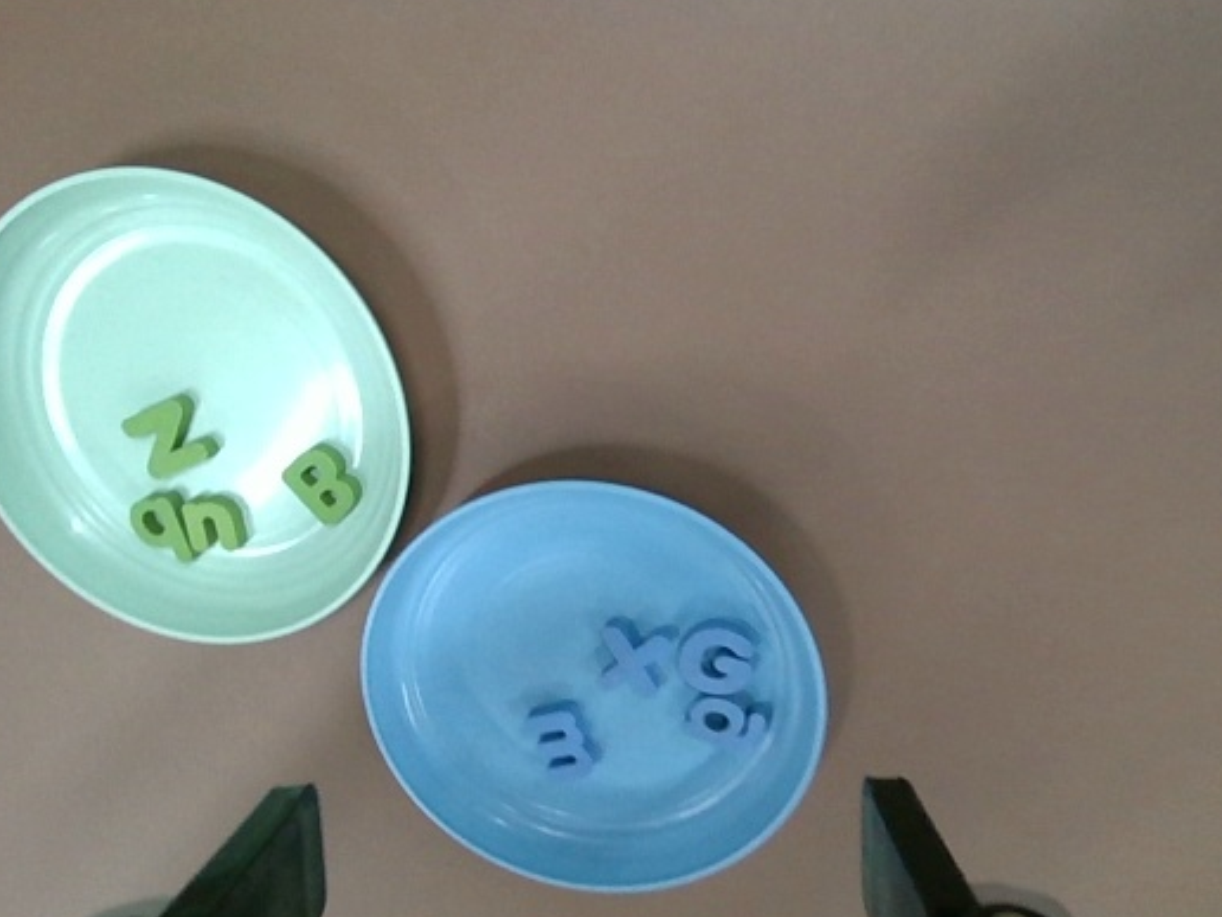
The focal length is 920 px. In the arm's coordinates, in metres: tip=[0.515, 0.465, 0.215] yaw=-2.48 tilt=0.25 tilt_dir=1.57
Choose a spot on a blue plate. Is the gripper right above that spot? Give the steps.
Blue plate: at (595, 681)
Where the gripper would land: (710, 440)
Gap right in the image ≈ -0.049 m
Gap up in the image ≈ -0.112 m
Image right, in the arm's axes = (cos(yaw), sin(yaw)) = (cos(-2.48), sin(-2.48)) = (-0.789, -0.614)
Image up, in the arm's axes = (-sin(yaw), cos(yaw)) = (0.614, -0.789)
Move = gap right · image right + gap up · image up = -0.049 · (-0.789, -0.614) + (-0.112) · (0.614, -0.789) = (-0.030, 0.118) m
New position = tip + move = (0.515, 0.465) + (-0.030, 0.118) = (0.485, 0.583) m
Length of the move = √((-0.030)² + 0.118²) = 0.122 m
Lined up (within 0.02 m)? 0.122 ≥ 0.02, so no
